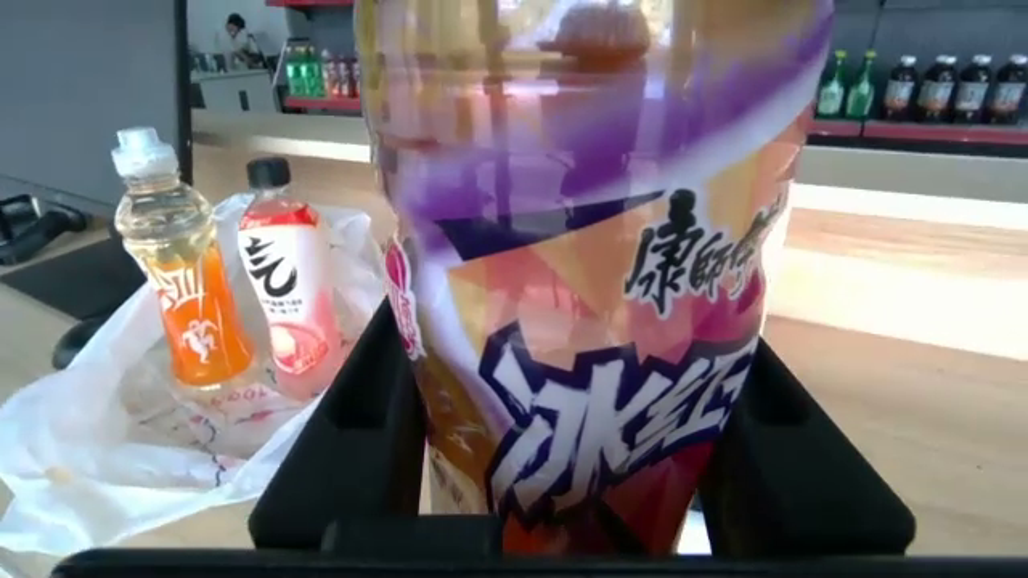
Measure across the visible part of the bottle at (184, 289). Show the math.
Physical size: about 22.2 cm
Edges: (138, 128), (214, 392)
Size in pixels = sqrt((214 - 138)^2 + (392 - 128)^2) = 275 px
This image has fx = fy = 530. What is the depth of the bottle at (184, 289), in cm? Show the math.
Distance from the camera = focal length * physical size / size in pixels = 530 * 22.2 / 275 = 42.8 cm
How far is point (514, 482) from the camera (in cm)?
8.2
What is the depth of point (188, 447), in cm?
41.3
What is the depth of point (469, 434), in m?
0.08
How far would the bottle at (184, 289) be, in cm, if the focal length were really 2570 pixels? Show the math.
Distance from the camera = focal length * physical size / size in pixels = 2570 * 22.2 / 275 = 207.5 cm
